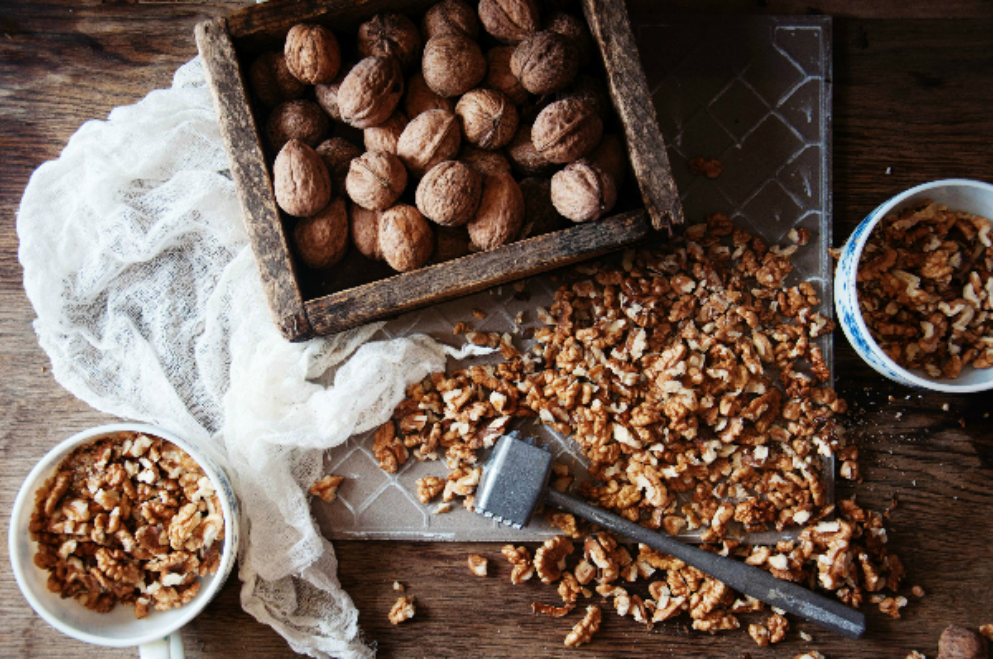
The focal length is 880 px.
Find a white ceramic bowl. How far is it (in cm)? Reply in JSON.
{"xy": [121, 615], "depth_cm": 48.4}
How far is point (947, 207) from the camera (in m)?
0.498
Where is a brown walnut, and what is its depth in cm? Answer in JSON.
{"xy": [497, 212], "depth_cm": 44.6}
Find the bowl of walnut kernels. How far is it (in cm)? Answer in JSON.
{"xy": [123, 535], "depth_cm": 48.1}
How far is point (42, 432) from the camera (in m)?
0.519
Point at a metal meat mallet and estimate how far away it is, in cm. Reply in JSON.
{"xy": [532, 487], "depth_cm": 47.1}
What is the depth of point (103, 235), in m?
0.505
